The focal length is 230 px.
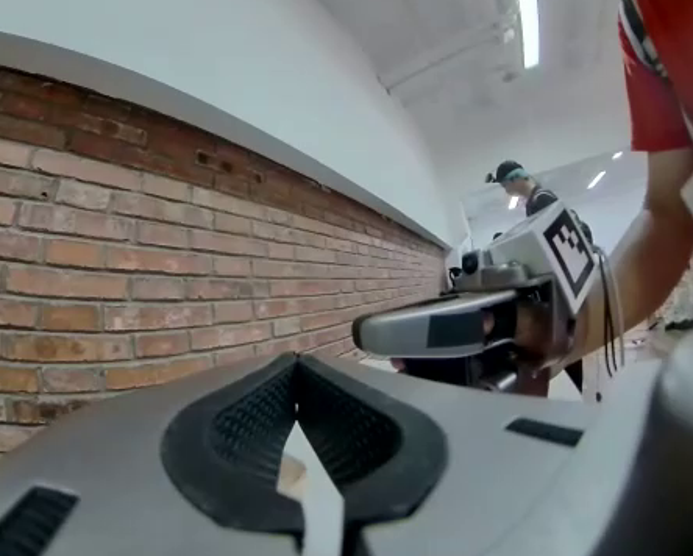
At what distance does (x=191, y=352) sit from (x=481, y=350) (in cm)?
54.5

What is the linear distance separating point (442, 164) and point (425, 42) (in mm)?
1851

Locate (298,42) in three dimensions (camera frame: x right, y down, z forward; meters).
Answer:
(-0.164, -1.074, 0.754)

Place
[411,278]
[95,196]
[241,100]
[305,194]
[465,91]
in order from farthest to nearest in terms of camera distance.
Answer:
[465,91] > [411,278] > [305,194] > [241,100] > [95,196]

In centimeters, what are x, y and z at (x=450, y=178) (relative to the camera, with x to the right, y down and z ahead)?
(162.5, -144.2, 336.2)

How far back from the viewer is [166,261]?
0.42m

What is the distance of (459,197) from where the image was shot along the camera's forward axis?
11.196 feet

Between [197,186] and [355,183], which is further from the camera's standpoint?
[355,183]

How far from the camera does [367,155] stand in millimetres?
1123

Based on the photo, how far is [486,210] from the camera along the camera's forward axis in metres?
3.70

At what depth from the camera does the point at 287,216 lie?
0.78 meters

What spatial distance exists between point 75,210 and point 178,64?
398 mm

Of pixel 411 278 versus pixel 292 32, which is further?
pixel 411 278

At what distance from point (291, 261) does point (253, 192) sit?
0.848ft

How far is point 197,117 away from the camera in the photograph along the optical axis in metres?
0.42

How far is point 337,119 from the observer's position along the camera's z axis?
92.0 centimetres

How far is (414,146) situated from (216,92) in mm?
2468

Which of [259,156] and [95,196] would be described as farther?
[259,156]

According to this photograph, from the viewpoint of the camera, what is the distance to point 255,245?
25.48 inches

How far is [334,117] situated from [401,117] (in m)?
1.79

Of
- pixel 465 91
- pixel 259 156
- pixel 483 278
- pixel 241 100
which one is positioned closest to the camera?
pixel 483 278

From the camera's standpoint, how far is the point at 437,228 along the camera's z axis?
247.1 centimetres

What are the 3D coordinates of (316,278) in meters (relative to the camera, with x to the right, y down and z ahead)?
(-0.111, 0.004, 0.873)
